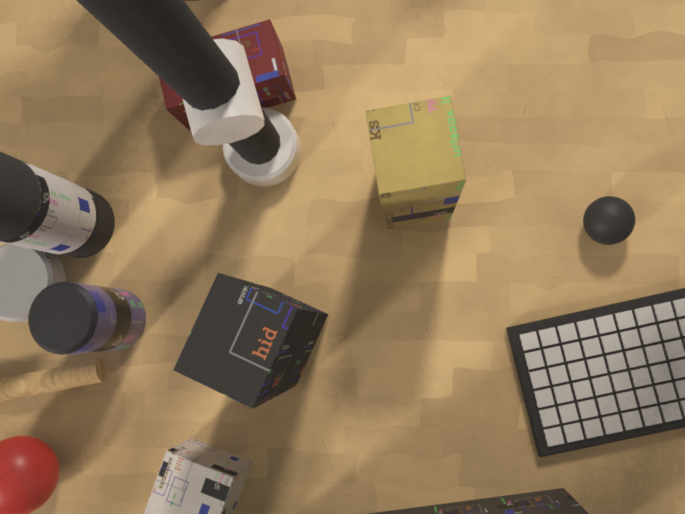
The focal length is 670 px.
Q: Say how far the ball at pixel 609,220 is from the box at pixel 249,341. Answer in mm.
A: Approximately 365 millimeters.
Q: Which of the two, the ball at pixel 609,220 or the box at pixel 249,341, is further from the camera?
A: The ball.
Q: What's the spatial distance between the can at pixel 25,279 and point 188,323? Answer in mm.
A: Approximately 176 millimeters.
